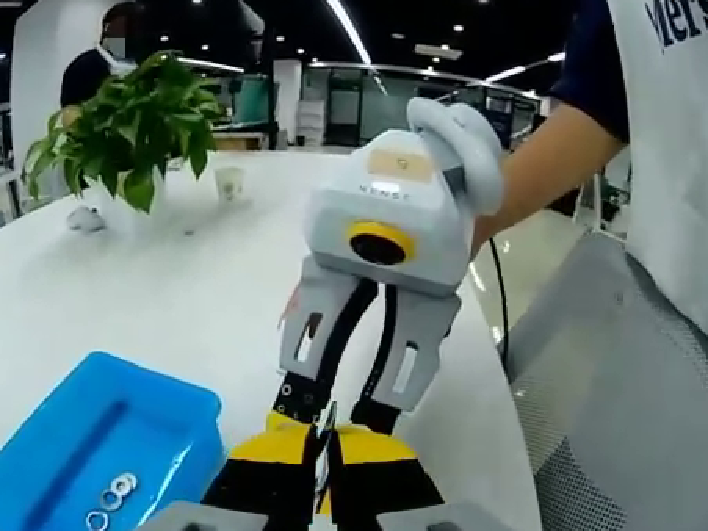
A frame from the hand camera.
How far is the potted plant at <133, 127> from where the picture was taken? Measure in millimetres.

364 millimetres.

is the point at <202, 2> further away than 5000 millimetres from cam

Nope.

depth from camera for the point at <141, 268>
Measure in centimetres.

41.8 centimetres.

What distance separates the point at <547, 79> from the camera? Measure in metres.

4.446 metres.

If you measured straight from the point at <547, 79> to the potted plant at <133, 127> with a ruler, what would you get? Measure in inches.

252.8 inches.

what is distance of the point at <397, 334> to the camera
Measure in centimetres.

16.5 centimetres.

